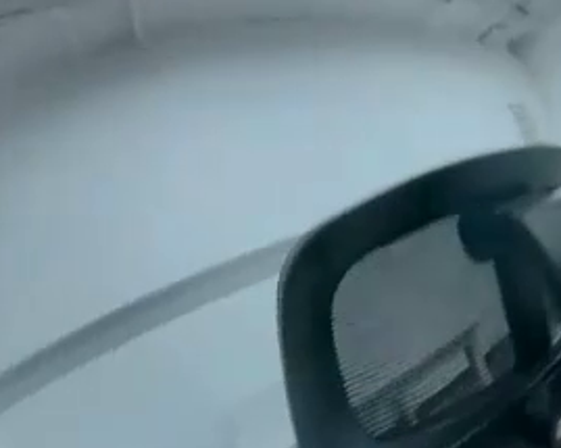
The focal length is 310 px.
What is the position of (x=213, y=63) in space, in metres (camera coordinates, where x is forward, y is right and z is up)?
(2.108, -0.459, 1.002)

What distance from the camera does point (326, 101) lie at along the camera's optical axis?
7.185 ft

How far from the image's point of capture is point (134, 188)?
1.784m

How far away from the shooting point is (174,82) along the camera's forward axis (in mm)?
2016

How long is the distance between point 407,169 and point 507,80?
200.5 cm

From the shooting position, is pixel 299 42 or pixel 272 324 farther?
pixel 299 42

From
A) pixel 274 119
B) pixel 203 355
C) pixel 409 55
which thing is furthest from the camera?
pixel 409 55

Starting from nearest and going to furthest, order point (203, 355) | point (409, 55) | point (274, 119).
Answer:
point (203, 355) < point (274, 119) < point (409, 55)

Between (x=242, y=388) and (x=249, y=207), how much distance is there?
0.991 meters

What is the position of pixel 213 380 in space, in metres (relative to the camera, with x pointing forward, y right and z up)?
(1.650, -0.404, -0.804)

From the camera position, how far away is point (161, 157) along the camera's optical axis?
1863 millimetres

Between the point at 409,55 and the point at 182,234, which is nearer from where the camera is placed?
the point at 182,234

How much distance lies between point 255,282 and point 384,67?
1889 millimetres

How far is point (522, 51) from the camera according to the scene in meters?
3.007

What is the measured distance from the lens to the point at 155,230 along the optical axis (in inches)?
68.52

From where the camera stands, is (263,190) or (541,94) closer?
(263,190)

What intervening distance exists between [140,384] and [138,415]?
6.41 inches

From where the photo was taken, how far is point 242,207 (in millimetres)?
1859

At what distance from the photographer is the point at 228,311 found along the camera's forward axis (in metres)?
1.781

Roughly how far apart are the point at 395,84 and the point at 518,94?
1.680m

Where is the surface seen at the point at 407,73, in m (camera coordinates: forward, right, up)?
(2.445, 0.923, 1.273)

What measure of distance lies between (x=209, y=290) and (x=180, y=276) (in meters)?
0.189

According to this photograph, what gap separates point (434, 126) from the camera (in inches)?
92.38
